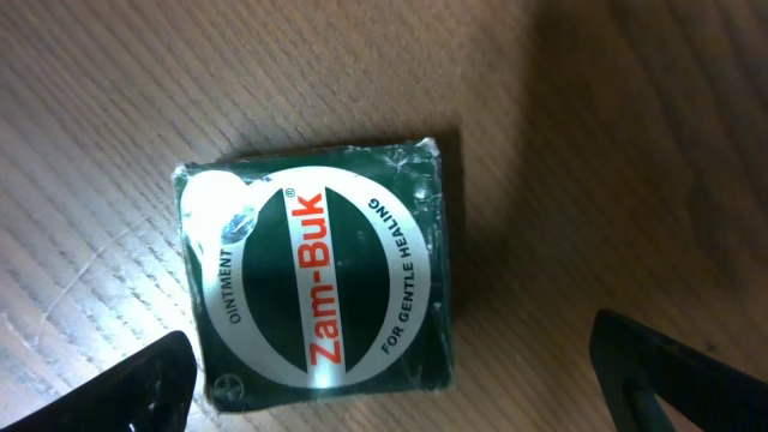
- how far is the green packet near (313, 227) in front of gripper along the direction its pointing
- 0.009 m
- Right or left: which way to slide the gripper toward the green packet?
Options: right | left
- left
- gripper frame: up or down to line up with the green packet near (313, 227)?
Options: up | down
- up
